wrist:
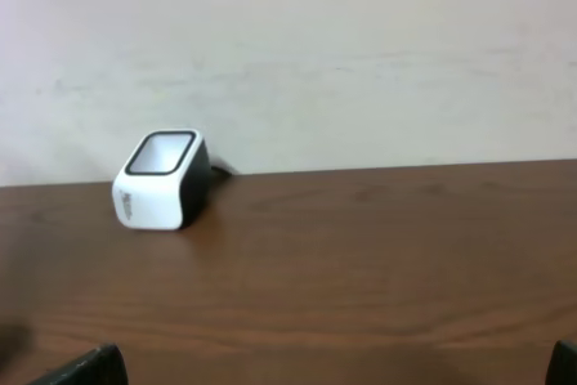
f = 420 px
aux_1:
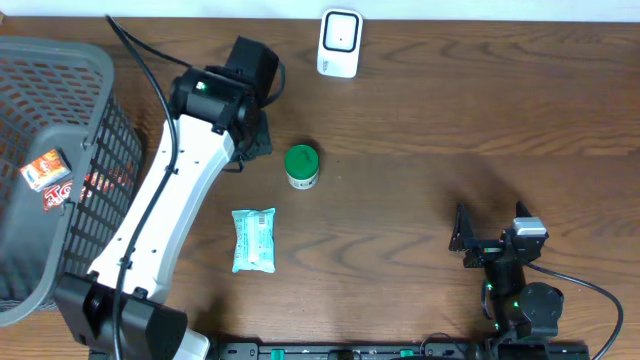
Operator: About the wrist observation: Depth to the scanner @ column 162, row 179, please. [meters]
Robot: 0.459 m
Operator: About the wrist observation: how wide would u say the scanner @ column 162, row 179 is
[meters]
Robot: 0.116 m
